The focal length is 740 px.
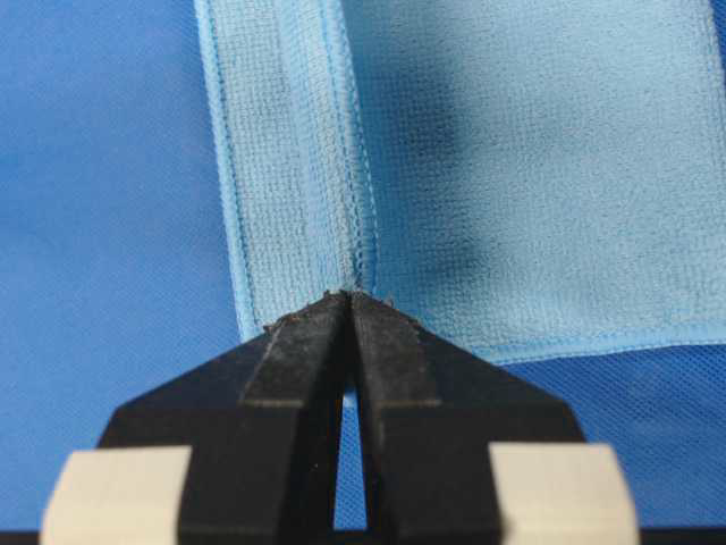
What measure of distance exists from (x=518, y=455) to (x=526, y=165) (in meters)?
0.135

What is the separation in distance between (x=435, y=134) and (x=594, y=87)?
45 millimetres

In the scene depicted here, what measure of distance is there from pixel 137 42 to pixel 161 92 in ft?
0.056

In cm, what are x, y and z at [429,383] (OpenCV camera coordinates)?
(0.9, 1.3, 9.5)

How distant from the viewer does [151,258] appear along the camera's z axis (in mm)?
220

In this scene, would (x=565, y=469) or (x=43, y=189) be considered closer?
(x=565, y=469)

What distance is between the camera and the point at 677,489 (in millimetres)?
203

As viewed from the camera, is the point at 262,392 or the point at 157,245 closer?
the point at 262,392

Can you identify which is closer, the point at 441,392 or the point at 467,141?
the point at 441,392

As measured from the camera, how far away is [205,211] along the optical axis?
0.707 ft

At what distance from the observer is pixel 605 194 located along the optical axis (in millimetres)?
198

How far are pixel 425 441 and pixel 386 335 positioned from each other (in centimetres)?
4.2

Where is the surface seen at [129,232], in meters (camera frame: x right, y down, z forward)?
(-0.069, -0.015, 0.222)

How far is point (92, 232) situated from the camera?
224 millimetres

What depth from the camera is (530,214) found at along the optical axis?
199 mm

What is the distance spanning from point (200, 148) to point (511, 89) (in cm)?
9.0

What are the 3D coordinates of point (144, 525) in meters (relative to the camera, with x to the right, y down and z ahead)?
(-0.022, 0.025, 0.075)

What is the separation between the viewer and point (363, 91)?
0.200 metres

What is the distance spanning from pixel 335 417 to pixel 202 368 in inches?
1.51

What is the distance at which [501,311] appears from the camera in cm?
19.8

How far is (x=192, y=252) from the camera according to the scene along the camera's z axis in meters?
0.217
